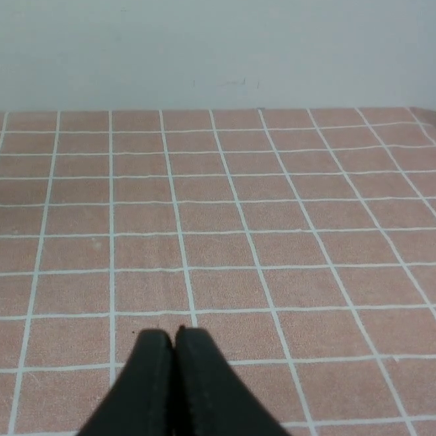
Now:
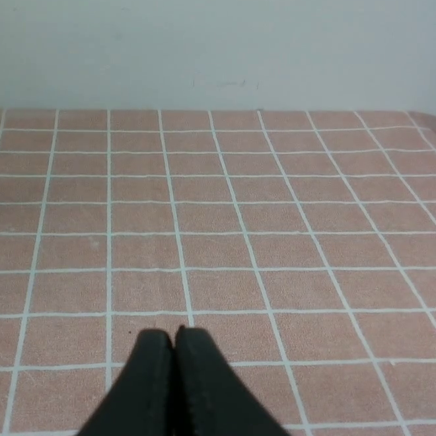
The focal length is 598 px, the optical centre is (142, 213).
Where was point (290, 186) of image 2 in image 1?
[292, 184]
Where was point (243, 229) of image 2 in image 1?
[245, 228]
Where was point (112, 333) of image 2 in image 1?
[116, 333]
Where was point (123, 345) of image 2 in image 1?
[127, 345]
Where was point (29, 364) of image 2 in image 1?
[33, 366]
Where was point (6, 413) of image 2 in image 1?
[11, 414]
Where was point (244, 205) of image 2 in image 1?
[246, 203]
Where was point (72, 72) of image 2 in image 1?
[72, 75]
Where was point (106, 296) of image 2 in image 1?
[109, 297]
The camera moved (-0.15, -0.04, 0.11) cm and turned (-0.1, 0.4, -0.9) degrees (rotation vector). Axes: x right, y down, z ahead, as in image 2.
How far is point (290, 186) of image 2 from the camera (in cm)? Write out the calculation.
Same point in image 1: (292, 184)
Lens distortion: small
Without the rotation = (292, 184) rotated by (0.1, -0.4, 0.9) degrees = (288, 185)
Parallax in x = 288 - 290 = -2 px, too small to triangulate
Estimated depth: about 49.7 cm
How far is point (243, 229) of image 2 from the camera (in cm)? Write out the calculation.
Same point in image 1: (245, 228)
Lens distortion: small
Without the rotation = (245, 228) rotated by (0.1, -0.4, 0.9) degrees = (240, 229)
Parallax in x = 240 - 243 = -3 px, too small to triangulate
Estimated depth: about 44.5 cm
